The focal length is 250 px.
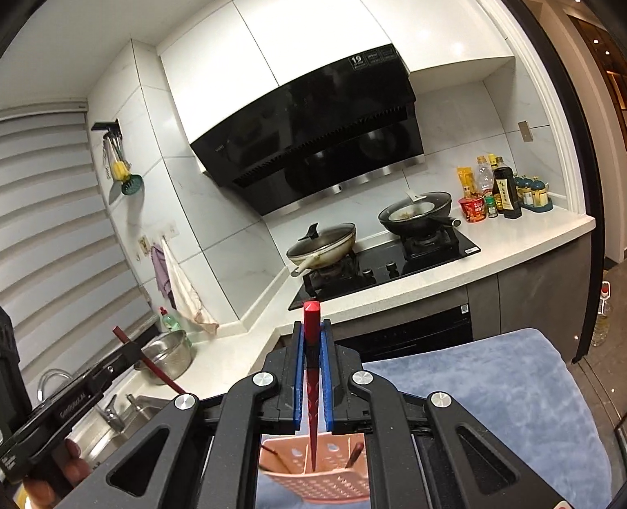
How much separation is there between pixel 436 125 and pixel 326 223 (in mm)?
790

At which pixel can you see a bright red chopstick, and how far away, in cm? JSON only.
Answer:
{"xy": [311, 352], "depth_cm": 10.6}

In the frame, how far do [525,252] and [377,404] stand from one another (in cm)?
86.3

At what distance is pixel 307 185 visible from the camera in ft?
3.926

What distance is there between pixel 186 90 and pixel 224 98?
0.761ft

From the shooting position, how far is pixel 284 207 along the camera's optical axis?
51.37 inches

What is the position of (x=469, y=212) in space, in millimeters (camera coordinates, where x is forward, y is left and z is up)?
(998, -718, 204)

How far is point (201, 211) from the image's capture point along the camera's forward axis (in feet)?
3.043

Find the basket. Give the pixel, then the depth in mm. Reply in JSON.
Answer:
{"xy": [315, 478], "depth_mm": 223}

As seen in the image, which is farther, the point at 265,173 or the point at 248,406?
the point at 265,173

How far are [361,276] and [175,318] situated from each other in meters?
0.842

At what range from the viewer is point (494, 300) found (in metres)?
0.691

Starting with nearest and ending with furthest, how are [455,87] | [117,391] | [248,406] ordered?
[248,406] < [117,391] < [455,87]

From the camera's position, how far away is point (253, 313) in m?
1.011

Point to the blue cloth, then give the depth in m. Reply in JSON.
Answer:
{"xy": [495, 401], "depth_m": 0.296}

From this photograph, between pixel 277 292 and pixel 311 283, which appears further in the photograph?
pixel 277 292

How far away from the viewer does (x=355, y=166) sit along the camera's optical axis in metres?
1.122

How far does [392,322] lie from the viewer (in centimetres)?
79.3

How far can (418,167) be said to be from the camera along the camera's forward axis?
1.143 metres

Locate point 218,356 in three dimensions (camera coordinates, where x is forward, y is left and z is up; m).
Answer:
(0.827, 0.350, -0.369)
